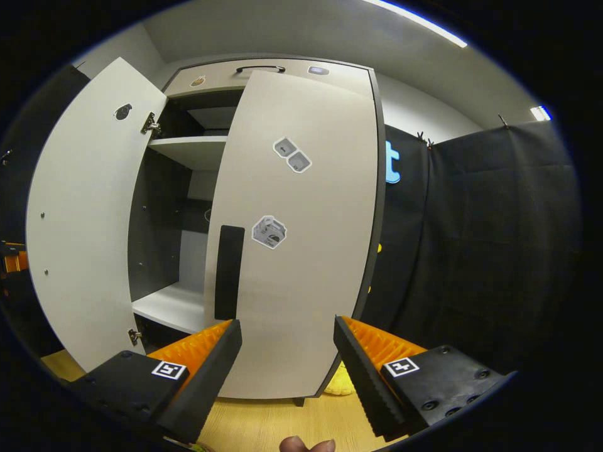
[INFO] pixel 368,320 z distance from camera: 38.1 inches
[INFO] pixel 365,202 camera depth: 12.6 inches
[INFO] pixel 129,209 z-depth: 12.3 inches
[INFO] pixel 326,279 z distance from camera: 12.3 inches
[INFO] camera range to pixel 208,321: 11.3 inches
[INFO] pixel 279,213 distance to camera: 11.8 inches
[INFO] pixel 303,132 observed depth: 12.1 inches
